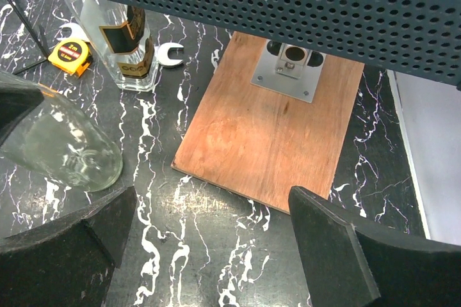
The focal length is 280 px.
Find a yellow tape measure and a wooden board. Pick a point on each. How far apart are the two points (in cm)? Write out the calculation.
Yellow tape measure: pixel (70, 57), depth ≈ 44.2 cm
Wooden board: pixel (262, 144), depth ≈ 40.5 cm
Offset in the image plane ≈ 33.4 cm
Depth offset = 44.2 - 40.5 = 3.7 cm
Distance = √(offset in the image plane² + depth offset²) = √(33.4² + 3.7²) = 33.6 cm
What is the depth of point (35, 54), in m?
0.466
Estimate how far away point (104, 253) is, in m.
0.106
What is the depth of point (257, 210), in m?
0.388
